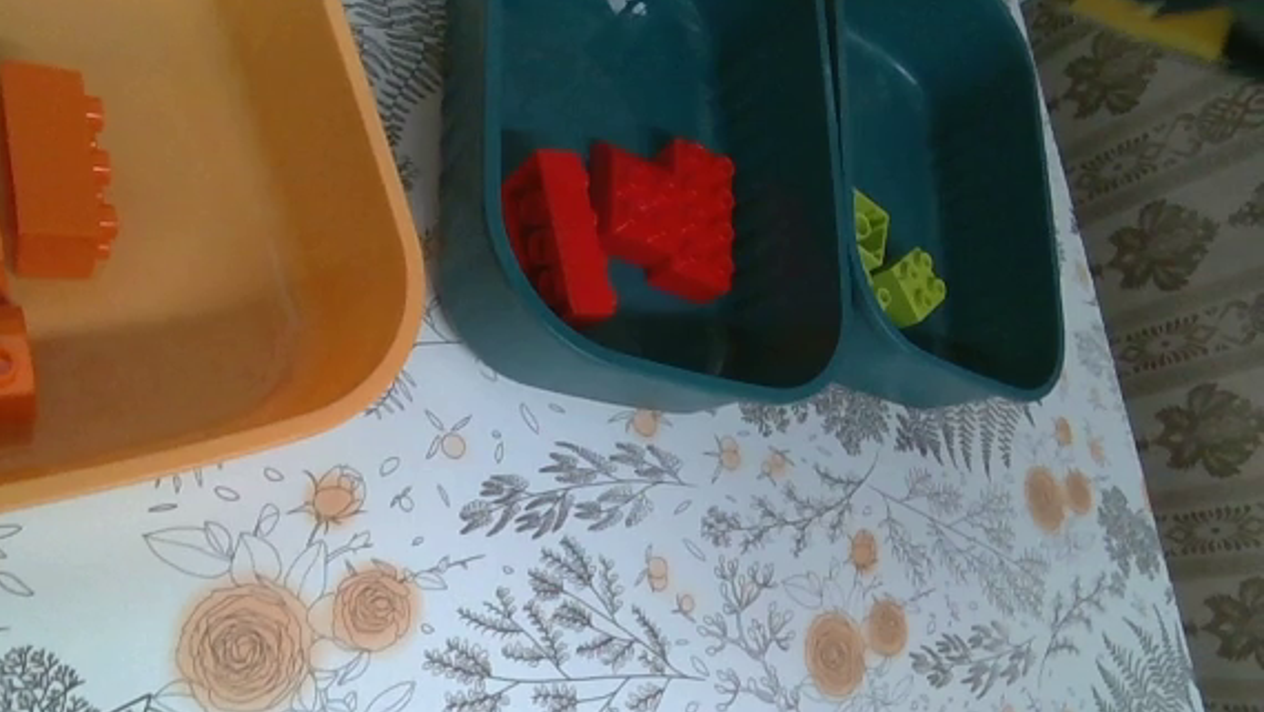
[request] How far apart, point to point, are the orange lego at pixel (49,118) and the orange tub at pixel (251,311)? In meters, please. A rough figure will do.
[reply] 0.08 meters.
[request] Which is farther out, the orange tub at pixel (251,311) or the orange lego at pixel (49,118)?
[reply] The orange tub.
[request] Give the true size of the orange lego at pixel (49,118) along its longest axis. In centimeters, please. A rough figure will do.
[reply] 5 centimeters.
